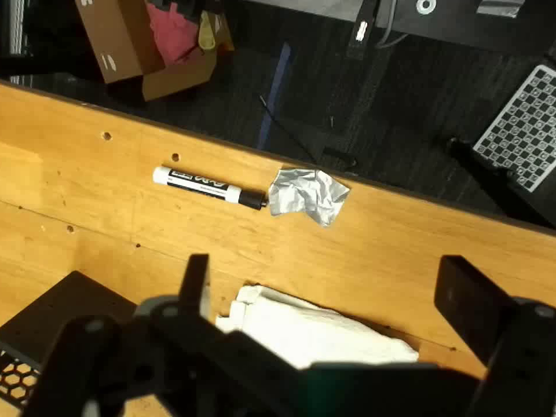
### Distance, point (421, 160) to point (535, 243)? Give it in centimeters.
That's roughly 89.4 cm.

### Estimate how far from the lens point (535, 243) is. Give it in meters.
Roughly 0.398 m from the viewpoint.

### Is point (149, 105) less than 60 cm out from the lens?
No

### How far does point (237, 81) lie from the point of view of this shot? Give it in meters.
It's about 1.272 m away.

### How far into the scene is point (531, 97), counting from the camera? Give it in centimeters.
115.2 cm from the camera.

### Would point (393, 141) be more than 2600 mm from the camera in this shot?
No

